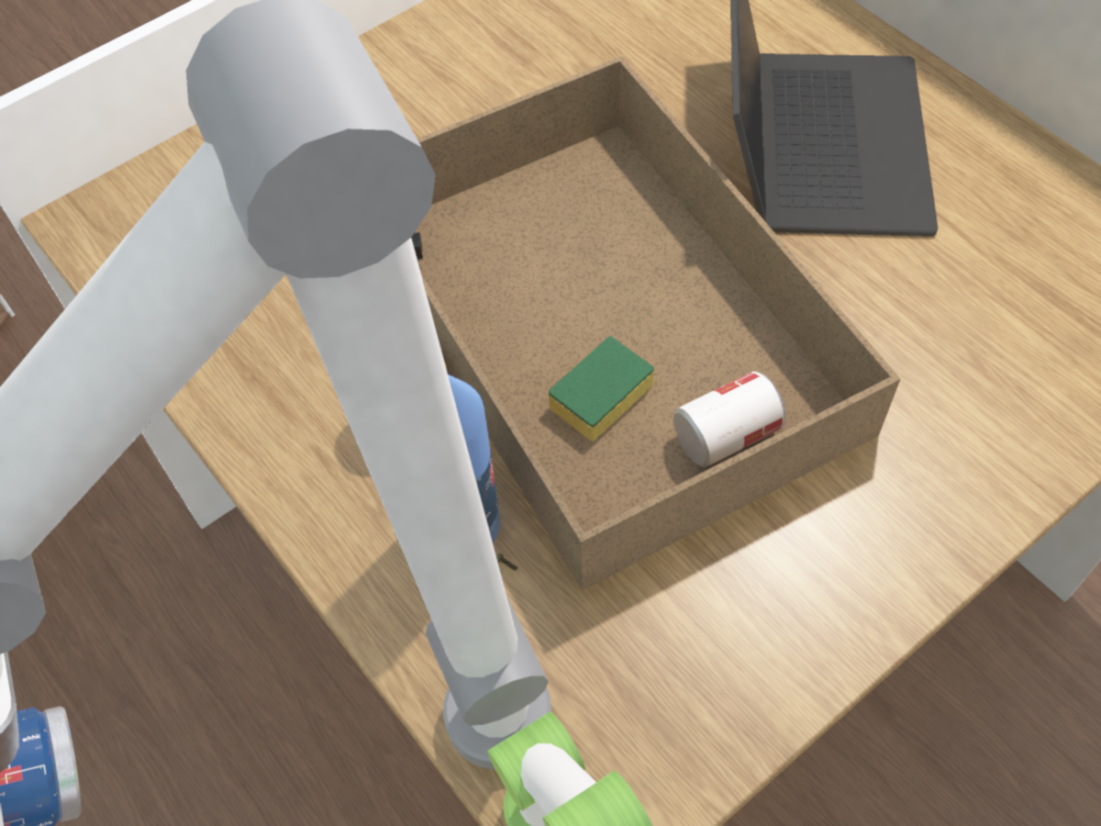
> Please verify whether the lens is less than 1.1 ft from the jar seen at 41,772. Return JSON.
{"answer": false}
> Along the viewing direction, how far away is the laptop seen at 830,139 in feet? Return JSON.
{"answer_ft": 5.4}
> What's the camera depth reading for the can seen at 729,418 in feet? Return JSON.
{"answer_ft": 4.4}
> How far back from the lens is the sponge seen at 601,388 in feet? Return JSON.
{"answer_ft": 4.6}
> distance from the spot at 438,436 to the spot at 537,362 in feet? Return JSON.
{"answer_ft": 2.5}
